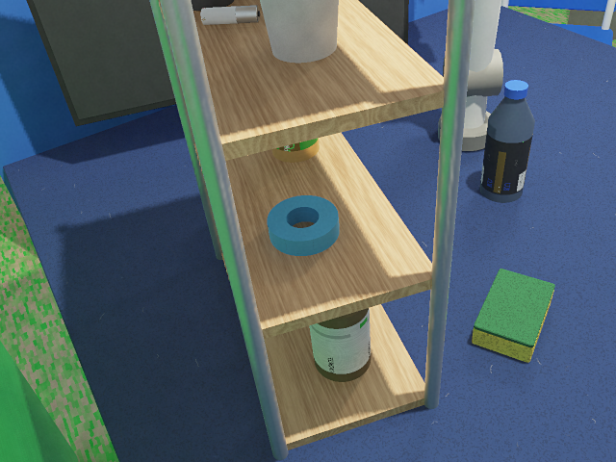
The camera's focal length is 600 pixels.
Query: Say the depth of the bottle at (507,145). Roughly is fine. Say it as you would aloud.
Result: Eighty-four centimetres
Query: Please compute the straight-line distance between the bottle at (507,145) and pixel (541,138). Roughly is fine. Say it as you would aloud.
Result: Twenty-two centimetres
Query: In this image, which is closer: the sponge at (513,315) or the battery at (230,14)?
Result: The battery
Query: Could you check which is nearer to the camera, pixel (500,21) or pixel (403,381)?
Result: Pixel (403,381)
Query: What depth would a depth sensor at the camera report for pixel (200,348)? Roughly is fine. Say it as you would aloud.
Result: Seventy-five centimetres
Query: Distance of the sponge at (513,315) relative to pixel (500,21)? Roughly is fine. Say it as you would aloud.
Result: Ninety-three centimetres
